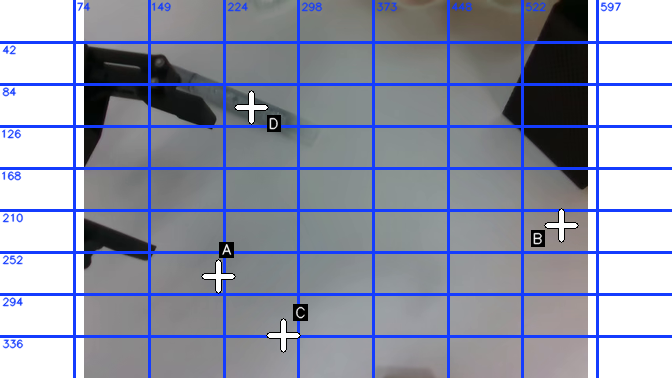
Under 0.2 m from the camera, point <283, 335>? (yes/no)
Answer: no
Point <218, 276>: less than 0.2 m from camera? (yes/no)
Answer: no
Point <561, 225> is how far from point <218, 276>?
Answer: approximately 0.216 m
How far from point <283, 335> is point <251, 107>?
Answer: approximately 0.153 m
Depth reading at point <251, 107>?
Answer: approximately 0.330 m
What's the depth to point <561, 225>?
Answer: approximately 0.293 m
